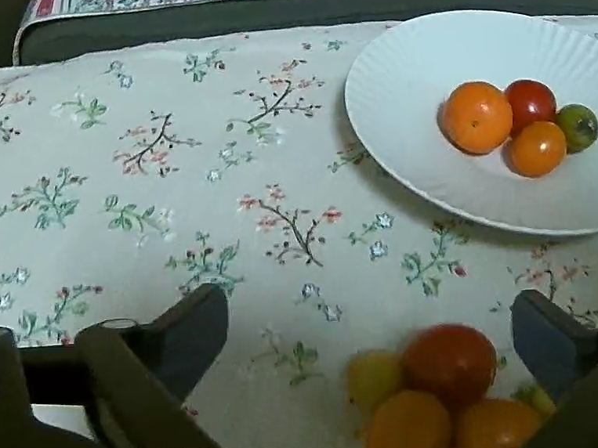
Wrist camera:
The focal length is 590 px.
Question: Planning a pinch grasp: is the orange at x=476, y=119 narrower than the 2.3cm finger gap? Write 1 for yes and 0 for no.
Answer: 0

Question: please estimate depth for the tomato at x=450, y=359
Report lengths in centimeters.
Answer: It's about 22.7cm away.

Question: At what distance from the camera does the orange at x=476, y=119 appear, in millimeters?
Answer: It's 334mm away.

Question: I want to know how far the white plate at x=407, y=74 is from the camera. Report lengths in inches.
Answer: About 14.8in from the camera.

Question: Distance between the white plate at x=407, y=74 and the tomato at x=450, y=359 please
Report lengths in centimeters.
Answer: About 20.2cm apart.

